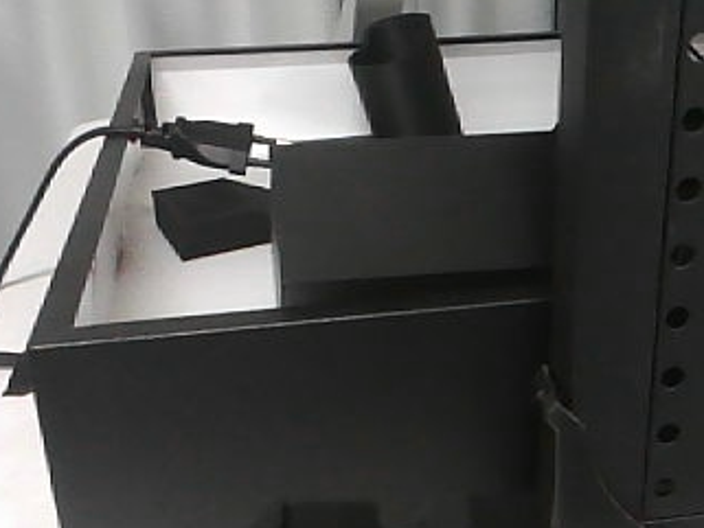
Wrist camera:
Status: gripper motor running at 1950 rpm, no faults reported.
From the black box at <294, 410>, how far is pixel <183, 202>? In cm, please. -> 21.8
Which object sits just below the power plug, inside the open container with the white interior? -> A small black block
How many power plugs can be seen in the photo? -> One
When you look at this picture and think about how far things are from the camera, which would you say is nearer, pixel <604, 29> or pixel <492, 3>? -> pixel <604, 29>
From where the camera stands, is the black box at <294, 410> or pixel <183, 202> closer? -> black box at <294, 410>
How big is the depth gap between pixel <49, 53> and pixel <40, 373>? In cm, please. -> 67.4
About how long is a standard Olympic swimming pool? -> A standard Olympic swimming pool is 50 metres long.
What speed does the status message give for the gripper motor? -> The gripper motor is running at 1950 rpm.
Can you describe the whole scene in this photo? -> A black open-topped container with a white interior holds several dark objects, including blocky shapes and a rounded, tube-like piece. A corded plug reaches over its left side, and a dark upright with a column of round holes stands on the right. Pale curtain-like folds are visible in the background.
